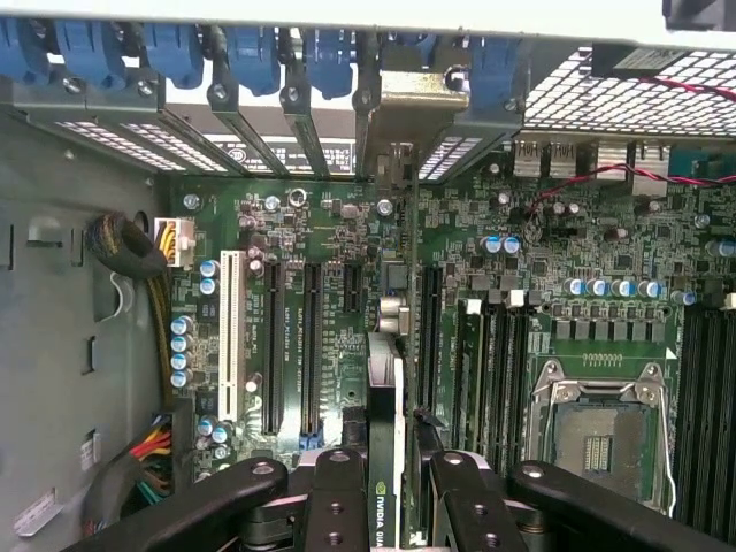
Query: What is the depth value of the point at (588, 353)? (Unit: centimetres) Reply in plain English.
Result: About 24.3 cm.
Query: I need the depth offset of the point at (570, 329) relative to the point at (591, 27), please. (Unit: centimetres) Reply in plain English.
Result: The point at (570, 329) is 15.2 cm farther back.
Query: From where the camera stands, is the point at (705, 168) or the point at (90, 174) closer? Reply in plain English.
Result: The point at (90, 174) is closest.
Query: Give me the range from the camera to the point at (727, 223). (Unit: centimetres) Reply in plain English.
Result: About 24.2 cm.
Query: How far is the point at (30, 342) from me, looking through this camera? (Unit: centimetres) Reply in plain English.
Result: Roughly 14.6 cm from the viewpoint.
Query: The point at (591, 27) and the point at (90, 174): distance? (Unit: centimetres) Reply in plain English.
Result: Best guess: 17.5 cm.
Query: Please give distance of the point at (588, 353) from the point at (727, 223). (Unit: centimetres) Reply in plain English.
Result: 10.3 cm or so.
